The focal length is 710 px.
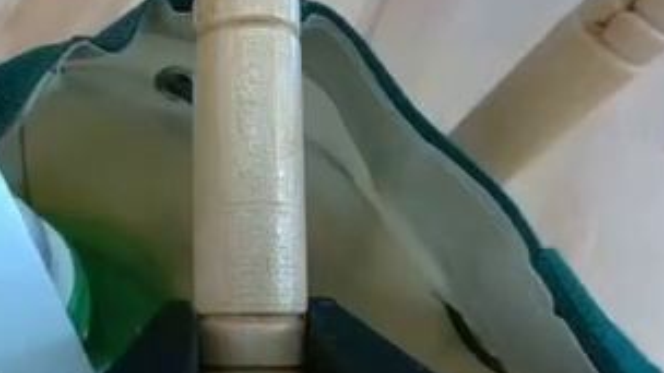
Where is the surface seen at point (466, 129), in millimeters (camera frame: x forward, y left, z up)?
(156, -27, 12)

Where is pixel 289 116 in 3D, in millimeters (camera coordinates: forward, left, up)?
(102, 6, 10)

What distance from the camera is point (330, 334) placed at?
0.095 metres

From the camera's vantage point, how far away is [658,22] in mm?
133

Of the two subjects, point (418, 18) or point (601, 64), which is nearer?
point (601, 64)

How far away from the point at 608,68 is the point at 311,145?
0.054 metres

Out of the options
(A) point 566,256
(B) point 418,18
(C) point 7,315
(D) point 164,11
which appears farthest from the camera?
(B) point 418,18

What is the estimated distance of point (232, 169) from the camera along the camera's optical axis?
0.098 m

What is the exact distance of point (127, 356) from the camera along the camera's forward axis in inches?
3.20

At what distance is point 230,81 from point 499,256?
63 mm

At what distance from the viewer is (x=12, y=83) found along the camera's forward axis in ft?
0.398

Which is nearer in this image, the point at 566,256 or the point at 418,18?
the point at 566,256

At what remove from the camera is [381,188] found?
13.9 centimetres

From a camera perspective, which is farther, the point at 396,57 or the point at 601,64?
the point at 396,57

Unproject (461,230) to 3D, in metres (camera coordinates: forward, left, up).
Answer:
(0.137, -0.023, -0.008)

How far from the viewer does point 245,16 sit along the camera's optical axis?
3.98 inches

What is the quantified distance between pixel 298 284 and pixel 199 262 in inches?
0.55

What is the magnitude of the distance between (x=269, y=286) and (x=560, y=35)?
78 mm

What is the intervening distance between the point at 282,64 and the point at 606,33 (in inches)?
2.49

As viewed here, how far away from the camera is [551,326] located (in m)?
0.133

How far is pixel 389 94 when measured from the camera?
0.425 ft

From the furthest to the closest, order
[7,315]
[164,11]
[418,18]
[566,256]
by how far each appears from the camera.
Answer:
1. [418,18]
2. [566,256]
3. [164,11]
4. [7,315]
